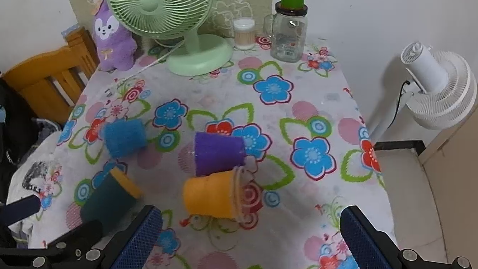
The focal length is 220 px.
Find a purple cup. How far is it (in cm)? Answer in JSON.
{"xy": [217, 153], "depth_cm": 31.8}
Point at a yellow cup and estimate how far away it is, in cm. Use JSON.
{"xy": [215, 195], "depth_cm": 28.2}
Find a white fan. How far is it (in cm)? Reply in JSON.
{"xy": [428, 103], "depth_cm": 52.9}
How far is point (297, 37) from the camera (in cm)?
46.8
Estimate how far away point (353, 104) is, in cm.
45.1
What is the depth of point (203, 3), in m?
0.342
